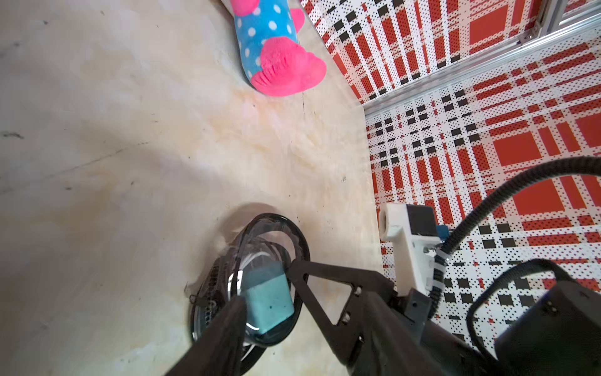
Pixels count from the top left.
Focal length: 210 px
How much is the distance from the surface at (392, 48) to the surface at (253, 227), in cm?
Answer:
63.1 centimetres.
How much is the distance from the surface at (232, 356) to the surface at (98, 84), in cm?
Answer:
16.9 centimetres.
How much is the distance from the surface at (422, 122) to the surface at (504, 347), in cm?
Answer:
64.1 centimetres.
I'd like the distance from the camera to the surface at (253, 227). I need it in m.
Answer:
0.183 metres.
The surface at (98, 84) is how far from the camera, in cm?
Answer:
13.5 centimetres.
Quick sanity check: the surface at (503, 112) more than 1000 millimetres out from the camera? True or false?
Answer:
False.
